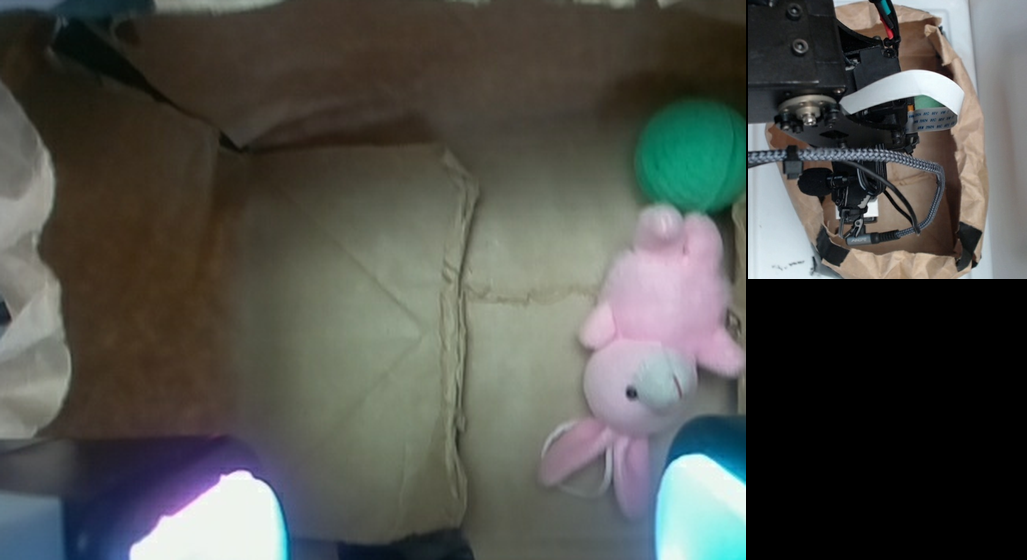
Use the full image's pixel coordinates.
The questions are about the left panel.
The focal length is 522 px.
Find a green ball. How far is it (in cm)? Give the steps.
Location: (693, 154)
Edges: (696, 100), (696, 211)
Size in pixels = 211 − 100 = 111 px
Real size ≈ 3.7 cm
Distance from the camera = focal length × real size / size in pixels = 522 × 3.7 / 111 = 17.4 cm
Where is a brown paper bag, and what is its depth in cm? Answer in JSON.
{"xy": [346, 326], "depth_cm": 20.0}
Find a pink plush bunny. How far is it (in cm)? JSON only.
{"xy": [655, 348], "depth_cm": 16.4}
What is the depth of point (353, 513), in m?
0.189
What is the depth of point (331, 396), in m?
0.197
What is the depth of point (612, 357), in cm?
17.0
